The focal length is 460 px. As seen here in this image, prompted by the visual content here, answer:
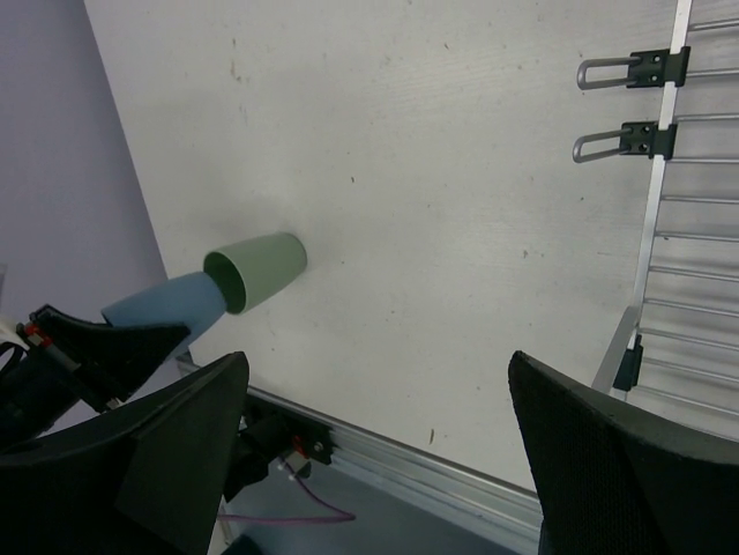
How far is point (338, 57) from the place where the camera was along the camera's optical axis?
436 mm

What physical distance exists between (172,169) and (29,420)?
419 mm

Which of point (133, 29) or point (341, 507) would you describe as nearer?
point (133, 29)

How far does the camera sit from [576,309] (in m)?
0.390

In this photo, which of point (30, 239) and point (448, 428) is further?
point (30, 239)

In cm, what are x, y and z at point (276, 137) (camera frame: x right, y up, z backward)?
(-11.8, 17.1, -52.4)

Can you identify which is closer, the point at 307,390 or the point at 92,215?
the point at 307,390

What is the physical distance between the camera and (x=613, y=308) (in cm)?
37.1

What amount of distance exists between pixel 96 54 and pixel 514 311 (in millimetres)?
742

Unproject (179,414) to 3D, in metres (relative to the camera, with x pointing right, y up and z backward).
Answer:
(-0.043, -0.028, -0.098)

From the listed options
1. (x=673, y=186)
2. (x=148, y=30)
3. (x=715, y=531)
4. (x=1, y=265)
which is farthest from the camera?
(x=1, y=265)

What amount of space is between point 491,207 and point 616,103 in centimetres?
12.4

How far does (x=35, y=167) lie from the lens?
66.0 cm

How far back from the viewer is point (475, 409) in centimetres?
50.1

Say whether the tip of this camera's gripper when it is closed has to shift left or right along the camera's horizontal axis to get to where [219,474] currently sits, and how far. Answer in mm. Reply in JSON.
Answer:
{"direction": "left", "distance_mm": 41}

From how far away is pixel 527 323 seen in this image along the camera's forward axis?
1.390 feet

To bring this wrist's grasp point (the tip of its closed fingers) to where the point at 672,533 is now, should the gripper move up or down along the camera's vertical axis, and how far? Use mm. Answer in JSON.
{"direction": "down", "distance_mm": 17}

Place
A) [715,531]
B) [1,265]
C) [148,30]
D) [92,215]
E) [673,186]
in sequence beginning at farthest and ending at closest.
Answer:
[92,215]
[1,265]
[148,30]
[673,186]
[715,531]

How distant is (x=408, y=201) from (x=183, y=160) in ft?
1.242

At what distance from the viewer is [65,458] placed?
64 mm

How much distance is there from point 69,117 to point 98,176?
93 millimetres

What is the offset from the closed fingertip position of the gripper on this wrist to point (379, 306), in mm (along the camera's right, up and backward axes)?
(2, -8, -380)

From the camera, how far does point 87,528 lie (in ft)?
0.224

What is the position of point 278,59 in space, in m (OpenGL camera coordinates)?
(-0.106, 0.239, -0.480)

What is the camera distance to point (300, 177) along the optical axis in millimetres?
526

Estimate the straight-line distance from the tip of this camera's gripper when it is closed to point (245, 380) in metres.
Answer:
0.043

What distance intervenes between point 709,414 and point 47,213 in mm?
859
